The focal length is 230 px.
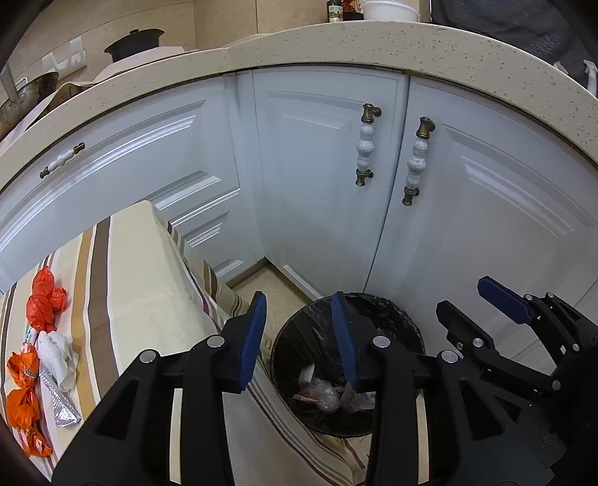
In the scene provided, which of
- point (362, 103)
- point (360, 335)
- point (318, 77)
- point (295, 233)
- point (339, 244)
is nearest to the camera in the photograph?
point (360, 335)

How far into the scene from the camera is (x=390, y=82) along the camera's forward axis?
21.4cm

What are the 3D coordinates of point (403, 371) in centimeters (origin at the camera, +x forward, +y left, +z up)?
(6.1, -3.4, -4.2)

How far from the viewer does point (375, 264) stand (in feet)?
1.360

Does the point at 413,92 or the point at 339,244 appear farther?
the point at 339,244

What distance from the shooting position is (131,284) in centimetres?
18.0

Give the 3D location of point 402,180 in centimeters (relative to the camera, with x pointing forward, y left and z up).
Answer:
(28.4, -13.9, 8.3)

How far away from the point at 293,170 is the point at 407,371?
43.9 cm

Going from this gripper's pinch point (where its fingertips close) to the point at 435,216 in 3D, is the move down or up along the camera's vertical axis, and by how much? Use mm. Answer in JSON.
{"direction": "up", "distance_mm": 68}

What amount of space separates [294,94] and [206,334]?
37.7 centimetres

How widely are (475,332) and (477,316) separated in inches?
10.23

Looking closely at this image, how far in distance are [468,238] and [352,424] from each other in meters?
0.343

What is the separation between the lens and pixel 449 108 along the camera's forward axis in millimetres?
183

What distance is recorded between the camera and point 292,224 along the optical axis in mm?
571

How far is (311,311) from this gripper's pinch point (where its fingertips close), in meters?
0.297

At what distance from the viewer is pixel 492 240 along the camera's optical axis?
0.703 ft

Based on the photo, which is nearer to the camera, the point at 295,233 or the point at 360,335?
the point at 360,335

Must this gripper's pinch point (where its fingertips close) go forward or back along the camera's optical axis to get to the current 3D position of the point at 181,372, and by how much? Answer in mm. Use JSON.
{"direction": "back", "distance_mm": 64}

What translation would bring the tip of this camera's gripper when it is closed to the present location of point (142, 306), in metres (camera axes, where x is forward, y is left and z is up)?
(0.032, 0.138, -0.022)

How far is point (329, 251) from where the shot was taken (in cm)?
50.5

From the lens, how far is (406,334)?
1.257ft

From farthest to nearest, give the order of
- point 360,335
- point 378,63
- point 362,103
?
point 362,103
point 378,63
point 360,335

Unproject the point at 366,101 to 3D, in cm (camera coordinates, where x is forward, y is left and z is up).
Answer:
(25.4, -8.7, 18.4)

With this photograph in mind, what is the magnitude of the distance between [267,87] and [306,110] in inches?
4.62

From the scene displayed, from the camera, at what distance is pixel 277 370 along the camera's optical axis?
1.153 feet

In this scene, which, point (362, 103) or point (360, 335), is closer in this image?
point (360, 335)

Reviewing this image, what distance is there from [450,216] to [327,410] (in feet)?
1.275
